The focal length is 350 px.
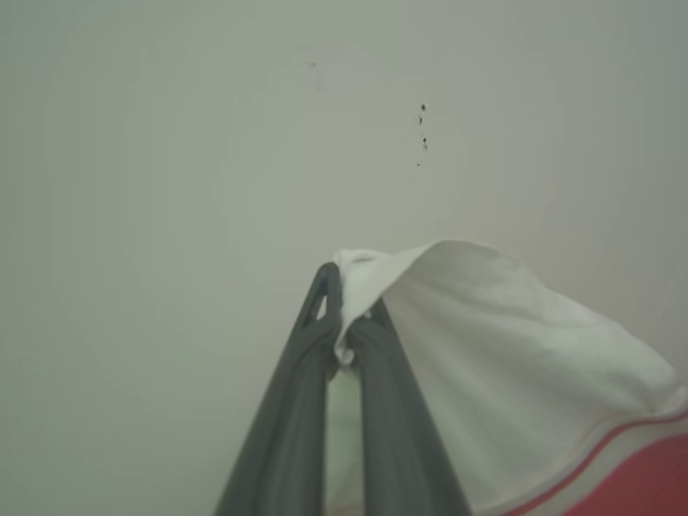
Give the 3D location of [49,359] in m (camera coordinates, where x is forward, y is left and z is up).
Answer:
(0.276, 0.228, -0.079)

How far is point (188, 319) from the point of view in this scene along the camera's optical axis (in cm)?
29.9

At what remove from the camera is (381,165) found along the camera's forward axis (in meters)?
0.38

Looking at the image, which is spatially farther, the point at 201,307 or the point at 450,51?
the point at 450,51

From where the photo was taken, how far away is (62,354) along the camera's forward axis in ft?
0.91

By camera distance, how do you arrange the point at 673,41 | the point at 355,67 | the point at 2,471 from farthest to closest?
the point at 673,41
the point at 355,67
the point at 2,471

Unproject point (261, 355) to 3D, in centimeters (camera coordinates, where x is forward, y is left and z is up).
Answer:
(30.2, 7.0, -8.2)

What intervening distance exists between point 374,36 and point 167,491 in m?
0.47

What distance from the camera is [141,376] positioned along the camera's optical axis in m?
0.28

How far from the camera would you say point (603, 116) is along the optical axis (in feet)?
1.34

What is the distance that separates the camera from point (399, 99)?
383 millimetres

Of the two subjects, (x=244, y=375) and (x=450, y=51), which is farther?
(x=450, y=51)

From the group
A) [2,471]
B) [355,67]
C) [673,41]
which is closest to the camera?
[2,471]

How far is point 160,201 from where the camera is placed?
1.131 feet

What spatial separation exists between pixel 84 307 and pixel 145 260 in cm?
6.1

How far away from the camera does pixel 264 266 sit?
34.8 centimetres

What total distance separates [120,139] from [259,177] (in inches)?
5.59

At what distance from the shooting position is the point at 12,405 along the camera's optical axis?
0.27 m

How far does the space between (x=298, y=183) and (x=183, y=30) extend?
196 mm

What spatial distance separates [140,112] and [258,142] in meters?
0.12

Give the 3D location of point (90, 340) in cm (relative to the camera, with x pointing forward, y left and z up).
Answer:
(27.9, 19.7, -6.4)

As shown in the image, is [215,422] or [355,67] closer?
[215,422]

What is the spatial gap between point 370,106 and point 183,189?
213 millimetres
